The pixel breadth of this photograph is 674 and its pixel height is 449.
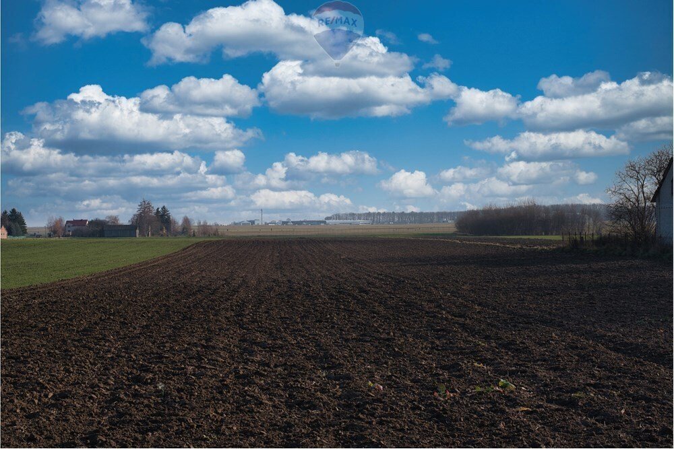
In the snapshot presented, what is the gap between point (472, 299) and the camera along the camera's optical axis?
63.5ft

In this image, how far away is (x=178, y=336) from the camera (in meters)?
13.7

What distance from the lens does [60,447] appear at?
23.0 feet

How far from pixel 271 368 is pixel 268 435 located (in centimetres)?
329

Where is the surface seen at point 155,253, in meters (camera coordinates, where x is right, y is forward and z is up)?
(-16.35, 55.19, -2.61)

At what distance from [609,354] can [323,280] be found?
16128mm

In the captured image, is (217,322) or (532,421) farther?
(217,322)

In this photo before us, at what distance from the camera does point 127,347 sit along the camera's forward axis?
12523mm

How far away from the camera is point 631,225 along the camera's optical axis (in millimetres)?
38719

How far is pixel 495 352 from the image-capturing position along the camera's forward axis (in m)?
11.6

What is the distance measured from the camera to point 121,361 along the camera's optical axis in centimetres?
1122

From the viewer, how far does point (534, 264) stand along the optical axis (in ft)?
108

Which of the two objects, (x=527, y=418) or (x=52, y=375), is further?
(x=52, y=375)

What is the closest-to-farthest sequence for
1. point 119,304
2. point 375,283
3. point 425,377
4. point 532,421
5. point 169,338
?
point 532,421, point 425,377, point 169,338, point 119,304, point 375,283

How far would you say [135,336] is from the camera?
13.9 m

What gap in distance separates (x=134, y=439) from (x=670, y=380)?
7.90 metres

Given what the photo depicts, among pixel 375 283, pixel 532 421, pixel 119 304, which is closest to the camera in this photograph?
pixel 532 421

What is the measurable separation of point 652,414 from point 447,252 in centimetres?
4074

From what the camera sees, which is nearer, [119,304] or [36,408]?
[36,408]

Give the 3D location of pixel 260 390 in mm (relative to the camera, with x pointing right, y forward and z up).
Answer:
(-1140, 9133, -2480)

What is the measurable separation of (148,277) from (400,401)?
23.2 m

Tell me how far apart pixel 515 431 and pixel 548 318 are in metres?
8.78

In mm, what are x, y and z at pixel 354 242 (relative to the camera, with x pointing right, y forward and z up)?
(2141, 76375, -2183)
